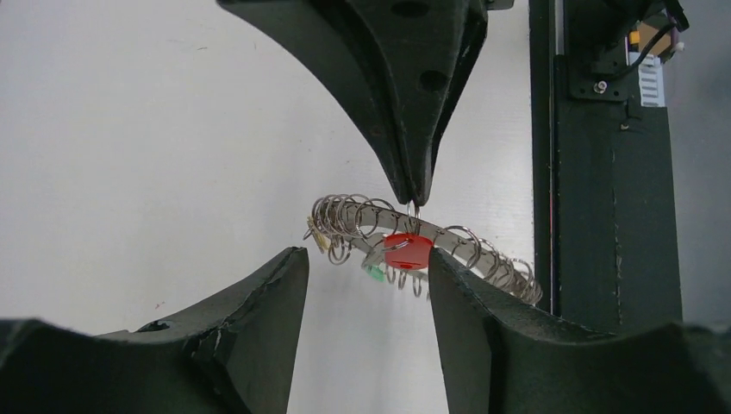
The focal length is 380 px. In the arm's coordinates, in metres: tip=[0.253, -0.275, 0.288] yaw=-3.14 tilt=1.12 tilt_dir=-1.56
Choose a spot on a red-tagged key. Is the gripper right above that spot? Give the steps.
Red-tagged key: pixel (409, 258)
Spot straight below the gripper: (377, 285)
Offset right in the picture ≈ 0.020 m
Offset up in the picture ≈ 0.002 m
Picture right, in the arm's axes = (cos(yaw), sin(yaw)) = (cos(-3.14), sin(-3.14)) = (-1.000, -0.002)
Picture up, in the arm's axes = (-sin(yaw), cos(yaw)) = (0.002, -1.000)
Move = offset right × picture right + offset up × picture up = 0.020 × (-1.000, -0.002) + 0.002 × (0.002, -1.000) = (-0.020, -0.002) m
Goal = tip + move = (0.253, -0.275) + (-0.020, -0.002) = (0.233, -0.277) m
Distance to move = √((-0.020)² + (-0.002)²) = 0.02010 m
Lined up (within 0.02 m)? 0.02010 ≥ 0.02, so no
